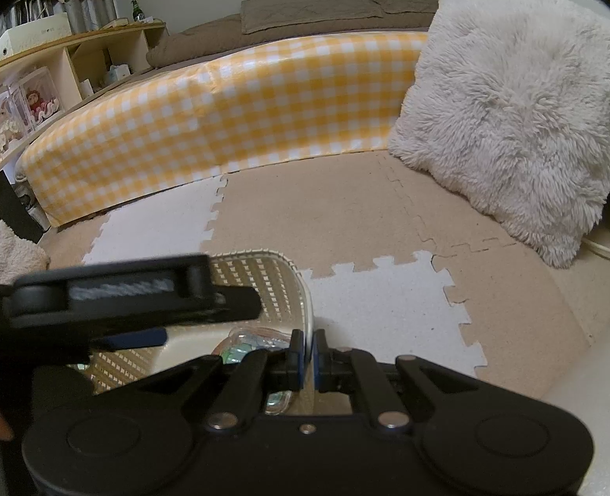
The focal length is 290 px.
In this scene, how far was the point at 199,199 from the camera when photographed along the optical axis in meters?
0.495

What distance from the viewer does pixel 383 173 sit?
458 mm

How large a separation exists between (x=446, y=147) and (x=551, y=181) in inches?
6.14

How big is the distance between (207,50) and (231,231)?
134.5 centimetres

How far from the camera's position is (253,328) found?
0.255 meters

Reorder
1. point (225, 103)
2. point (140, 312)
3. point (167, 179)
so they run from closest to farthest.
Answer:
point (140, 312) → point (225, 103) → point (167, 179)

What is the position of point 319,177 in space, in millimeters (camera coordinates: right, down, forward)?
(25, -118, 477)

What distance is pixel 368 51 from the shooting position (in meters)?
0.382

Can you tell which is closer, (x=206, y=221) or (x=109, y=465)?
(x=109, y=465)

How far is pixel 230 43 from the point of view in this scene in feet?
3.916

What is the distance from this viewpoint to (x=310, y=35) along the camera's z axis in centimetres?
119.2

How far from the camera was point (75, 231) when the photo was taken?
540 mm

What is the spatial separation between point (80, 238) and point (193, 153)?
32.8cm

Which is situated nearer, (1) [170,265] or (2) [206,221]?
(1) [170,265]

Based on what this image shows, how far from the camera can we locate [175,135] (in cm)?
46.3

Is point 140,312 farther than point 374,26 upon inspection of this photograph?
No

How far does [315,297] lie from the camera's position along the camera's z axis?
0.303 meters

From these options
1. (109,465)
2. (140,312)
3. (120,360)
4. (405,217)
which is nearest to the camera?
(109,465)

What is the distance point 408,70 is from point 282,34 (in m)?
1.141

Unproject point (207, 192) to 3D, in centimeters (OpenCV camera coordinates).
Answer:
(-17.9, -10.4, 51.1)

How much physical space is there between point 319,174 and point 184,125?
0.256 m

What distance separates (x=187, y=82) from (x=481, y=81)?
1.425ft

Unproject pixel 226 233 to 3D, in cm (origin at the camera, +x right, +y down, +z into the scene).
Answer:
(-11.3, -2.2, 41.1)
